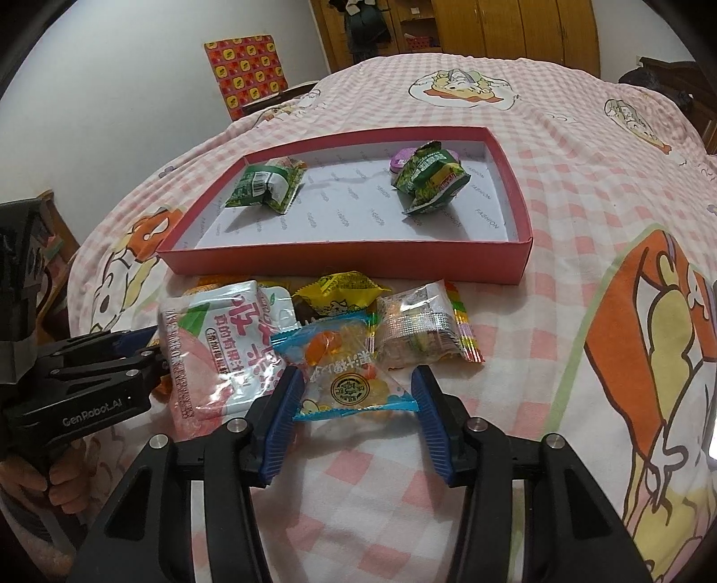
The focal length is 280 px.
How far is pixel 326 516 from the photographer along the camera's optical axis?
3.39 inches

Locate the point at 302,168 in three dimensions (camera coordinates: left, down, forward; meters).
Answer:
(0.059, -0.137, 0.257)

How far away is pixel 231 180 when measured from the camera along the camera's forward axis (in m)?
0.272

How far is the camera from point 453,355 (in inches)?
4.73

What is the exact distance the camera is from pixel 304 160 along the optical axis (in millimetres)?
274

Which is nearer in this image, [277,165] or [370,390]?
[370,390]

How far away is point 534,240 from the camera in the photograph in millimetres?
147

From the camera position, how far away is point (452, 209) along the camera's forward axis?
0.593 feet

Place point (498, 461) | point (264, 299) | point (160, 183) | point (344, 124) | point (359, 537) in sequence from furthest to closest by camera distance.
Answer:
point (160, 183) → point (344, 124) → point (264, 299) → point (359, 537) → point (498, 461)

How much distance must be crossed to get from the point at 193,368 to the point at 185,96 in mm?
2071

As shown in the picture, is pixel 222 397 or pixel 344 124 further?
pixel 344 124

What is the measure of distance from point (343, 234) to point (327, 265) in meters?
0.044

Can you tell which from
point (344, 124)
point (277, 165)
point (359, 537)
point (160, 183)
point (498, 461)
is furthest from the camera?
point (160, 183)

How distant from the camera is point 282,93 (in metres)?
1.529

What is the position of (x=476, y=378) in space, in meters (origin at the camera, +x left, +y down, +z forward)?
(-0.052, 0.034, 0.113)

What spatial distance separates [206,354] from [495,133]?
0.398 m

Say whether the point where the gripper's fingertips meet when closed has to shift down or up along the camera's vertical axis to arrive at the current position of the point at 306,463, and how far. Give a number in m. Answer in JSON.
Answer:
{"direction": "down", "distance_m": 0.034}

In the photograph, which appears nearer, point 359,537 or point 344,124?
point 359,537

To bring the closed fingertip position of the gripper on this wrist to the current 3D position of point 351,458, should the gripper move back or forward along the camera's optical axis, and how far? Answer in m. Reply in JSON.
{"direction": "back", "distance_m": 0.025}

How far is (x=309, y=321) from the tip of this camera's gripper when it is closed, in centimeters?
3.9

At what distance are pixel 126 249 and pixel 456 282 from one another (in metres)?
0.377

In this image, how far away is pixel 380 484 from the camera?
3.71 inches

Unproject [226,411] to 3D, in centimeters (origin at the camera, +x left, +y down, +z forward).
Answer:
(5.5, 4.5, 9.9)

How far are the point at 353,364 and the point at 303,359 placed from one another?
0.022 meters

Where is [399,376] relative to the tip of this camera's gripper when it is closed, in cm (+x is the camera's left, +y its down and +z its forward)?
(-1.8, -0.2, -0.5)

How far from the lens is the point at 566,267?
131mm

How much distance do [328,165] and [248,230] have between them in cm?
11.2
